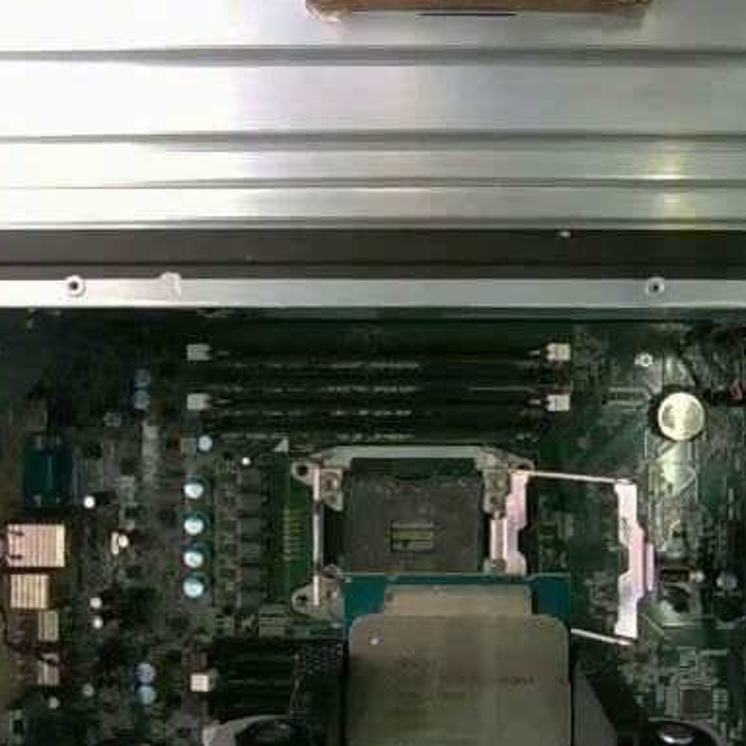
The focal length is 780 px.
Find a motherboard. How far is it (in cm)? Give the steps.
Pixel: (191, 519)
Endpoints: (9, 526), (743, 538)
Size in pixels = √((743 − 9)² + (538 − 526)²) = 734 px
Real size ≈ 30.2 cm
Depth = focal length × real size ÷ size in pixels = 780 × 30.2 ÷ 734 = 32.1 cm
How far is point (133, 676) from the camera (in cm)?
32.8
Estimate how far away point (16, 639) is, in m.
0.312
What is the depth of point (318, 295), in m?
0.182
